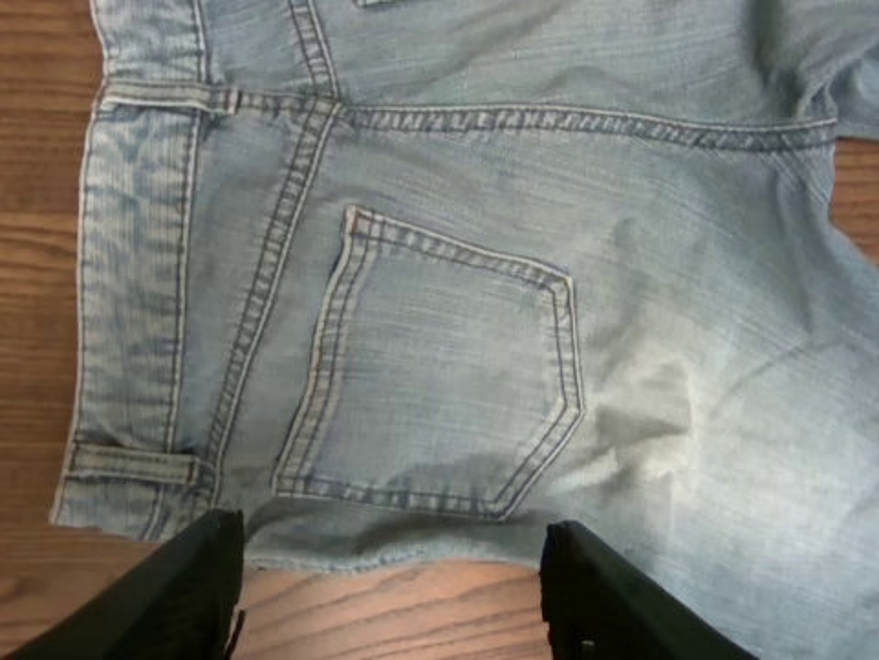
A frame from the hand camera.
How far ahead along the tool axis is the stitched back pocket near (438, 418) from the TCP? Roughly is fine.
Approx. 16 cm.
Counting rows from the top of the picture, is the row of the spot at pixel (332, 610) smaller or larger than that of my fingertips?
Larger.
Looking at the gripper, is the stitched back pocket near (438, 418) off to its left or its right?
Right.
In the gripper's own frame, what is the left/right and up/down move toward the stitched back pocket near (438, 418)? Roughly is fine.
Right 2 cm / down 9 cm.
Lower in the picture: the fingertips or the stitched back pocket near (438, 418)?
The fingertips.
